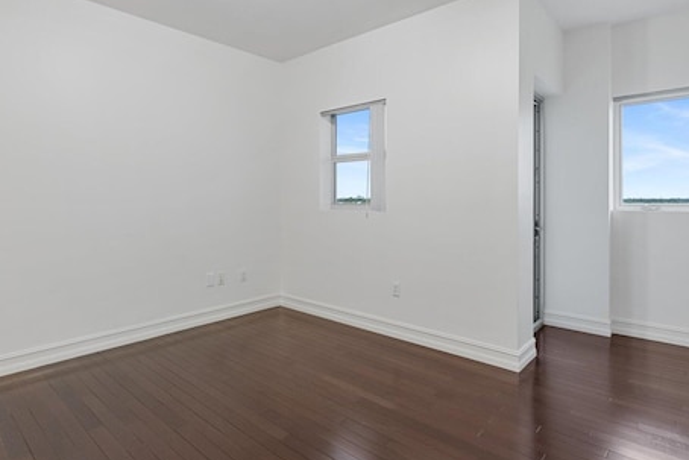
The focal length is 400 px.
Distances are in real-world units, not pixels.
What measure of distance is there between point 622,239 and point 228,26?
4088mm

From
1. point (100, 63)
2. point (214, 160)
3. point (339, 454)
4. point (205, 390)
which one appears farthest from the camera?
point (214, 160)

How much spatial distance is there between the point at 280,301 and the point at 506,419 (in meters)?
2.99

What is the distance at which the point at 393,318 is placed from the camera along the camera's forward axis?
3.68 m

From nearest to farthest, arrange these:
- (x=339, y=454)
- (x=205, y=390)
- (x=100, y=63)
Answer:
(x=339, y=454) < (x=205, y=390) < (x=100, y=63)

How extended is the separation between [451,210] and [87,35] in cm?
326

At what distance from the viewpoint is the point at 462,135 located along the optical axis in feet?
10.2

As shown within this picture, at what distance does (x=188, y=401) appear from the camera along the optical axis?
2553mm

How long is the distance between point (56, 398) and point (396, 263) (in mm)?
2593

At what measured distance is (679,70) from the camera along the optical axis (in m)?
3.17

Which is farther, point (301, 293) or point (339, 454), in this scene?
point (301, 293)

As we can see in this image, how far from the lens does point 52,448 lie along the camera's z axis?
82.7 inches

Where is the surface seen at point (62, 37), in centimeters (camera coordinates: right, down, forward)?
(-218, -150, 303)

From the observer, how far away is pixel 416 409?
2.43m

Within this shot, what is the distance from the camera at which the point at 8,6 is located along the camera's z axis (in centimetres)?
277

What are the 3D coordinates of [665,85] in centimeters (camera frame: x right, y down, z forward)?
(273, -123, 325)

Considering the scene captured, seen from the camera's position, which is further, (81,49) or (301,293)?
(301,293)

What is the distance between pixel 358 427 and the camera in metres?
2.24

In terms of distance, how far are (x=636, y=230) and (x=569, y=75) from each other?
1.53m

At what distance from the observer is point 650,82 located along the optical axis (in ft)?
10.9

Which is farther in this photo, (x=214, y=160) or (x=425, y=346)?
(x=214, y=160)

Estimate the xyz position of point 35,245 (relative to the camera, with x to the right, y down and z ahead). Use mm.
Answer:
(-2270, 100, 3006)

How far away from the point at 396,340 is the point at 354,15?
288 centimetres
